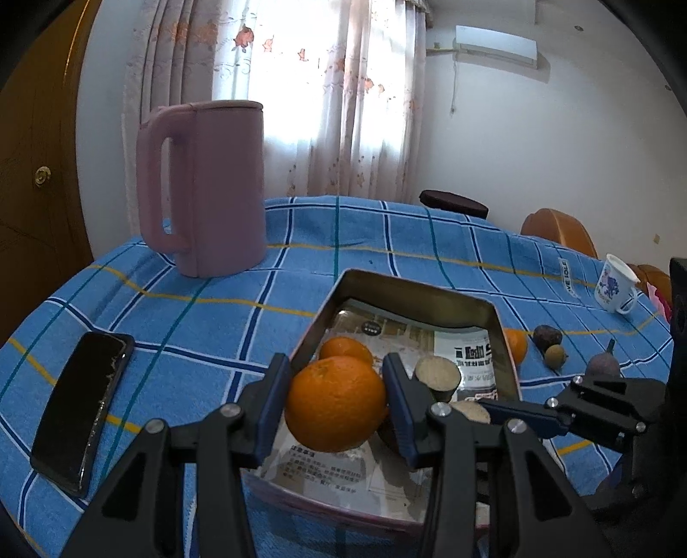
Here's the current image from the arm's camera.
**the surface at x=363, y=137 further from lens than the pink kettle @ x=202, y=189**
yes

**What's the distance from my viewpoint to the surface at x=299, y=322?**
The camera is 24.3 cm from the surface at x=299, y=322.

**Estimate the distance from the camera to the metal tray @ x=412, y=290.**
It's 23.9 cm away.

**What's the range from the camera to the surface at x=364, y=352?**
The camera is 18.2 cm from the surface at x=364, y=352.

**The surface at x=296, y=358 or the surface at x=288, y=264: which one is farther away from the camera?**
The surface at x=288, y=264 is further away.

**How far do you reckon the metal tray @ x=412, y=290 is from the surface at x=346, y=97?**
They're about 145.5 cm apart.

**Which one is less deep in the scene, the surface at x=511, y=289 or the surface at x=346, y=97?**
The closer one is the surface at x=511, y=289.

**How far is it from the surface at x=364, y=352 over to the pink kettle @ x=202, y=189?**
Approximately 24.1 cm.

